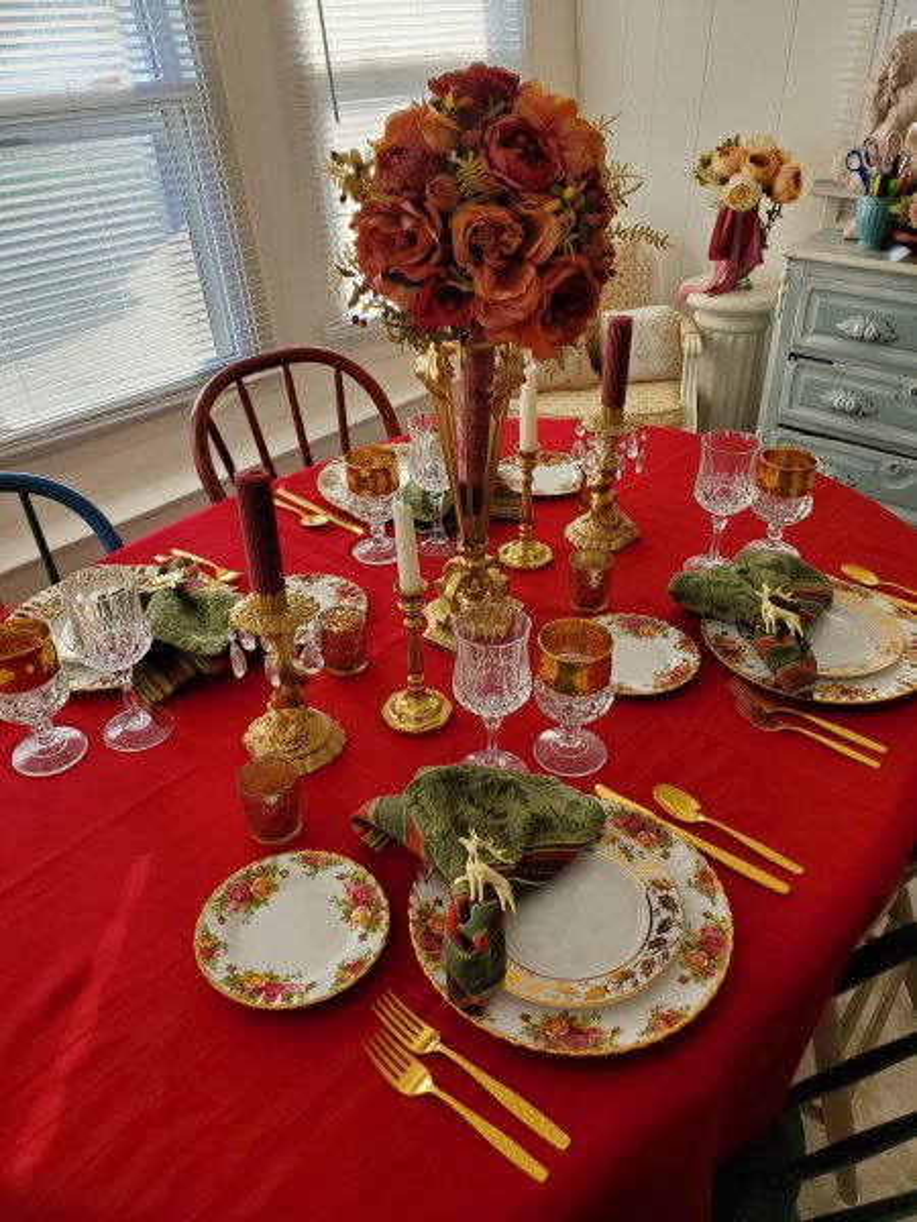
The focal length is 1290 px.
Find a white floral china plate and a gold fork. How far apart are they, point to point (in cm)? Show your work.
White floral china plate: at (632, 1011), depth: about 104.1 cm
Gold fork: at (435, 1043), depth: about 102.8 cm
Difference across the image: about 16.1 cm
Depth difference = 104.1 - 102.8 = 1.3 cm
Total distance = sqrt(difference across the image^2 + depth difference^2) = sqrt(16.1^2 + 1.3^2) = 16.2 cm
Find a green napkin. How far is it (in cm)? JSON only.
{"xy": [504, 848], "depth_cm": 112.8}
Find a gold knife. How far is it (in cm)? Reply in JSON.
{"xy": [704, 844], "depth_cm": 119.7}
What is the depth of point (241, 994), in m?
1.064
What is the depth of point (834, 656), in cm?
142.2
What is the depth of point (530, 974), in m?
1.069
